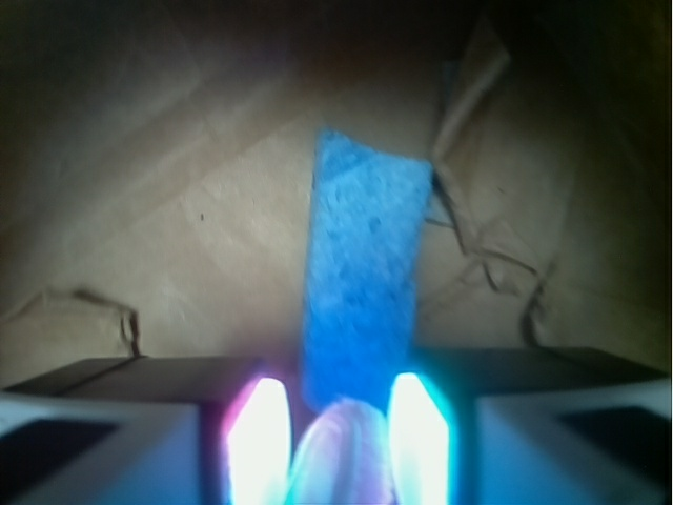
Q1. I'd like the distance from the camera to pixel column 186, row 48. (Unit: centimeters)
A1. ~9.0 cm

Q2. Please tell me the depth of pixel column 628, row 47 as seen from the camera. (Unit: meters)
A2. ~0.085 m

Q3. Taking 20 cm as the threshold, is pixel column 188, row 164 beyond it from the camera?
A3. no

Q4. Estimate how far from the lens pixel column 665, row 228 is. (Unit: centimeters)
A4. ~9.1 cm

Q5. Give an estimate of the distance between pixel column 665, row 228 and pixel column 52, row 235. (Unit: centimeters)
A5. ~18.2 cm

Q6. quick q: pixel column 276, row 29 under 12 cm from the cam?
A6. yes

